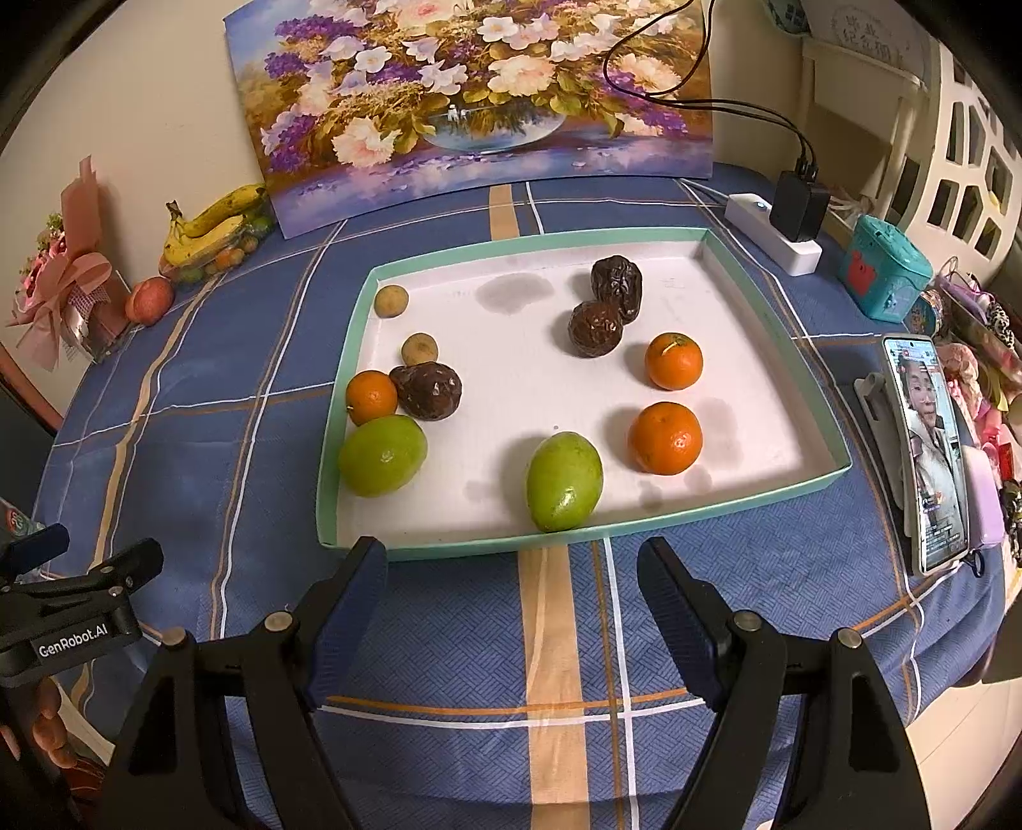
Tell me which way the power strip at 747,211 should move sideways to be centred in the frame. left
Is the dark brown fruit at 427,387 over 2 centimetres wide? Yes
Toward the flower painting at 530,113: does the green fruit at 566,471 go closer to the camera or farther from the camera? farther
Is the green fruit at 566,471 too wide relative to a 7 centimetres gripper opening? No
